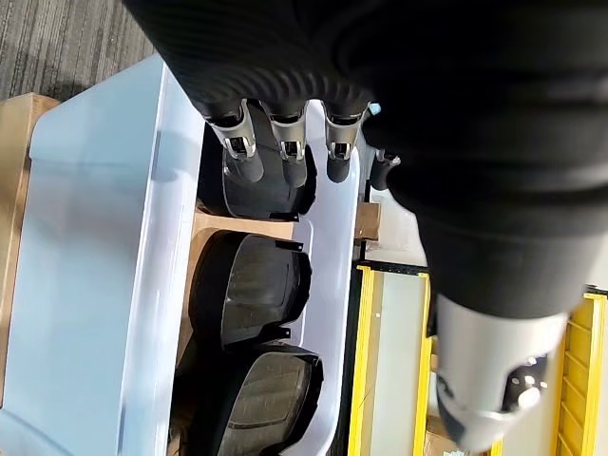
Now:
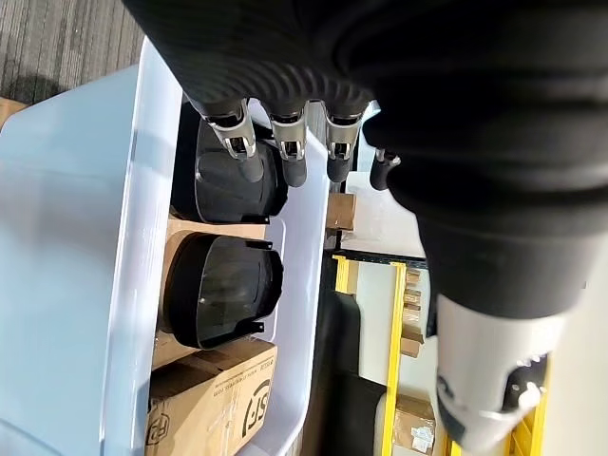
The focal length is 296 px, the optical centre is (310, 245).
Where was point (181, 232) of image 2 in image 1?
[209, 229]
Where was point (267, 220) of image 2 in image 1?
[296, 218]
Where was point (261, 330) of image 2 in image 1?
[288, 336]
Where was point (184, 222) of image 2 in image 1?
[212, 218]
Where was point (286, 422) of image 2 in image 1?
[316, 436]
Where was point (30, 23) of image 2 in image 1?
[69, 31]
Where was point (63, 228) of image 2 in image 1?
[91, 220]
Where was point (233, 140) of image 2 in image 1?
on the gripper
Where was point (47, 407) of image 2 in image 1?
[68, 408]
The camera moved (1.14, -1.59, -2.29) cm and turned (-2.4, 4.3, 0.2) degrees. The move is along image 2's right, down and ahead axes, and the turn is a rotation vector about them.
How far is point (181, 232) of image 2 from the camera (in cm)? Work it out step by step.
Same point in image 1: (209, 229)
Lens distortion: small
Corrected for the turn = (209, 229) rotated by (2.4, -4.3, -0.2) degrees = (183, 216)
Disparity in y = 216 - 232 = -16 px
Pixels from centre = 216 - 245 = -29 px
Depth = (focal length * move down - pixels from centre * move ahead) / disparity = (296 * (-1.59) - (-29) * (-2.29)) / (-16) = (-470.64 - 66.41) / (-16) = -537.05 / (-16) = 33.6 cm
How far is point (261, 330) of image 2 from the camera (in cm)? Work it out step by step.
Same point in image 1: (288, 336)
Lens distortion: small
Corrected for the turn = (288, 336) rotated by (2.4, -4.3, -0.2) degrees = (266, 323)
Disparity in y = 323 - 330 = -7 px, too small to triangulate
Depth by eye: about 46.9 cm
